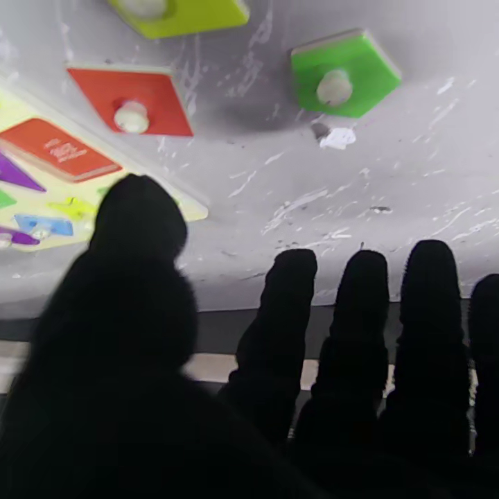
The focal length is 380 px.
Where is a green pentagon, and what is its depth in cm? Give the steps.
Location: (344, 75)
Opposite edges: (296, 91), (391, 63)
Span in the image = √((391 - 296)² + (91 - 63)²) = 99 px
Actual span ≈ 3.9 cm
Depth = focal length × actual span / span in the image = 380 × 3.9 / 99 = 15.0 cm
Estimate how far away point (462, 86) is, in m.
0.15
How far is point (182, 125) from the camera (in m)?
0.18
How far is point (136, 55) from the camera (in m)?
0.15
